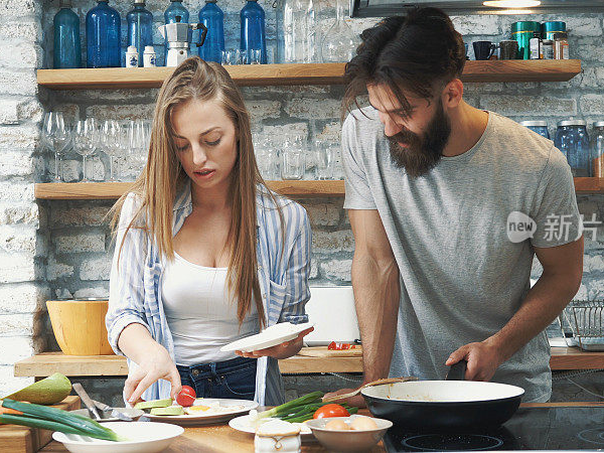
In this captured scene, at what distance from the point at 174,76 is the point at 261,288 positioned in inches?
22.4

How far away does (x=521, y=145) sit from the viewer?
6.41ft

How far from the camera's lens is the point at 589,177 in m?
3.30

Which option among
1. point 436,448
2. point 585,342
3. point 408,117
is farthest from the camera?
point 585,342

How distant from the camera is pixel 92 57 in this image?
353cm

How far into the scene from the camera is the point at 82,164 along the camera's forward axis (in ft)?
11.8

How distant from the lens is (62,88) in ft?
11.8

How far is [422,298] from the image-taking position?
1.96 meters

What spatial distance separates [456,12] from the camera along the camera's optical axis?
1.84 m

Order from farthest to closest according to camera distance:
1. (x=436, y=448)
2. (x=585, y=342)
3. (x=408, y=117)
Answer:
(x=585, y=342)
(x=408, y=117)
(x=436, y=448)

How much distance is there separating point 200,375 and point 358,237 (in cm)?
53

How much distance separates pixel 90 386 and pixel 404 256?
2143 mm

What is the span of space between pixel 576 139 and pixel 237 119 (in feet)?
6.33

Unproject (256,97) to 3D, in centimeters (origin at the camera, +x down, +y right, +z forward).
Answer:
(-59, -21, 365)

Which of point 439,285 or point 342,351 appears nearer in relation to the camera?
point 439,285

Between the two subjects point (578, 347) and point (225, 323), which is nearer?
point (225, 323)

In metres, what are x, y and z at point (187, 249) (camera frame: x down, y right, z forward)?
(0.06, -0.28, 1.99)

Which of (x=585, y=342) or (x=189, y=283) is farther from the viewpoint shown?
(x=585, y=342)

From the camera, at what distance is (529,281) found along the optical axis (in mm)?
2055

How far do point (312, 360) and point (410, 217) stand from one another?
3.99 feet

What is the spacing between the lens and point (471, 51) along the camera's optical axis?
358cm

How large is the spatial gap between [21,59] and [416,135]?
7.28 ft

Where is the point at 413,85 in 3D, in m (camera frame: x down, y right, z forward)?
(-0.31, 0.24, 1.73)
